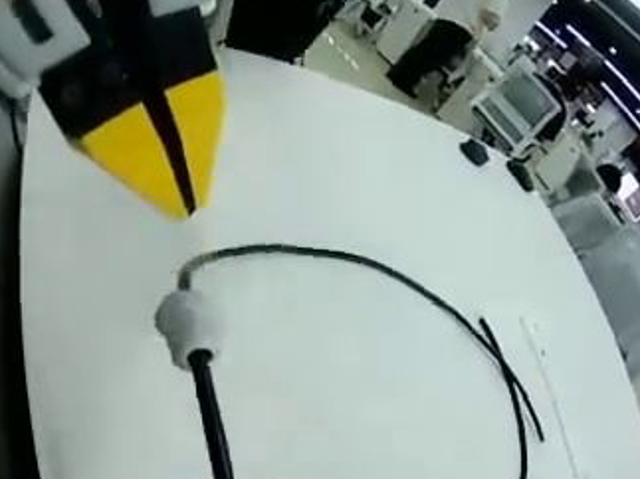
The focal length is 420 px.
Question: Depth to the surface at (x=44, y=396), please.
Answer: In camera coordinates, the surface at (x=44, y=396) has a depth of 0.172 meters.

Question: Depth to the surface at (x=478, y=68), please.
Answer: In camera coordinates, the surface at (x=478, y=68) has a depth of 3.416 meters.

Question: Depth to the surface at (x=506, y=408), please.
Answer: In camera coordinates, the surface at (x=506, y=408) has a depth of 0.401 meters.

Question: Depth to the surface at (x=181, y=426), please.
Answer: In camera coordinates, the surface at (x=181, y=426) has a depth of 0.208 meters.

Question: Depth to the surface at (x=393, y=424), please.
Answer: In camera coordinates, the surface at (x=393, y=424) has a depth of 0.297 meters.

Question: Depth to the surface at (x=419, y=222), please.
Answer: In camera coordinates, the surface at (x=419, y=222) has a depth of 0.504 meters.

